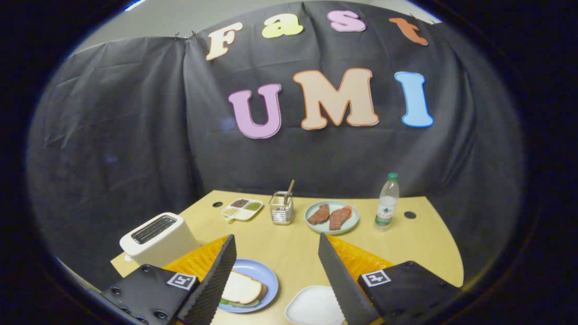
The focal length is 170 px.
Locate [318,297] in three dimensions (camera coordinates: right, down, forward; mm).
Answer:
(73, 344, 259)

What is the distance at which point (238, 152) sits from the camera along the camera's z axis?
0.881 meters

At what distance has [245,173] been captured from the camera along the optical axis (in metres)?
0.907

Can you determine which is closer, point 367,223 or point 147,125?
point 367,223

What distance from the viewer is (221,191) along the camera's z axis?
0.965m

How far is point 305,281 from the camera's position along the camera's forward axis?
317mm

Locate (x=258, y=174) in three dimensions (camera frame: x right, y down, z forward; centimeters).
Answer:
(-16.0, 7.1, 88.5)

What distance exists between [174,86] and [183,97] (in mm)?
115

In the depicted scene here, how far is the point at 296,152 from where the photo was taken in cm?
78.9

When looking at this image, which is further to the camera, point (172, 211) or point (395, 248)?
point (172, 211)

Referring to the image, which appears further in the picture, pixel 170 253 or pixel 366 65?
pixel 366 65

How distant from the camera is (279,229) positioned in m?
0.550

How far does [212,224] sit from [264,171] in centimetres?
40.7

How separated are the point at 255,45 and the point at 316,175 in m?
0.843

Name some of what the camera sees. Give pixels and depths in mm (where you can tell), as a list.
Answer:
- desk [296, 249]: 445 mm
- leafy greens [238, 304]

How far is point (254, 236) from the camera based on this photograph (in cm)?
51.0

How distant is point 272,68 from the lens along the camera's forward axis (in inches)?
27.45

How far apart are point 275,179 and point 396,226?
0.620m
